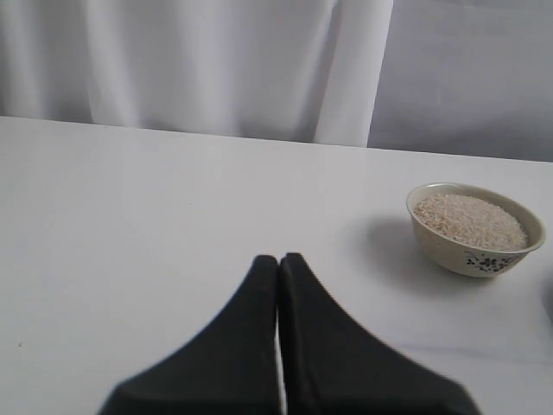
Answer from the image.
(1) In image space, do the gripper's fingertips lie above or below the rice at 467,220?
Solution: The gripper's fingertips appear below the rice at 467,220 in the camera image.
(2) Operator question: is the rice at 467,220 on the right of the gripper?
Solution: yes
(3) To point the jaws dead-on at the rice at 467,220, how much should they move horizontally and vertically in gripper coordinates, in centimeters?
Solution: Shift 19.1 centimeters right and 10.8 centimeters down.
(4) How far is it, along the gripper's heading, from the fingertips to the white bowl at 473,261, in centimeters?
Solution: 23.4 centimeters along the approach axis.
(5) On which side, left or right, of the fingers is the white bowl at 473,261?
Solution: The answer is right.
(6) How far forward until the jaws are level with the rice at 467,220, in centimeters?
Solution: Roughly 29.0 centimeters ahead of the tips.
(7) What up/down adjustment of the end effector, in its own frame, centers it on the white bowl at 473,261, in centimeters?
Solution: Shift 12.3 centimeters down.
